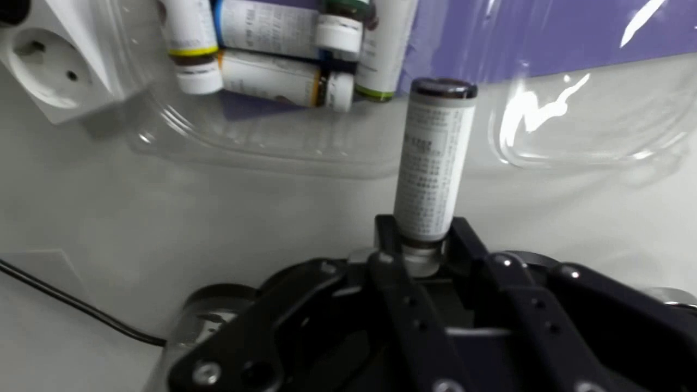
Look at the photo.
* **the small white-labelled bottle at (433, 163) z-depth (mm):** 148
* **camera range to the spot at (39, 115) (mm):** 261
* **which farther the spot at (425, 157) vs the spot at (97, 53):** spot at (97, 53)
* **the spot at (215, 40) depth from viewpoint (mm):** 200
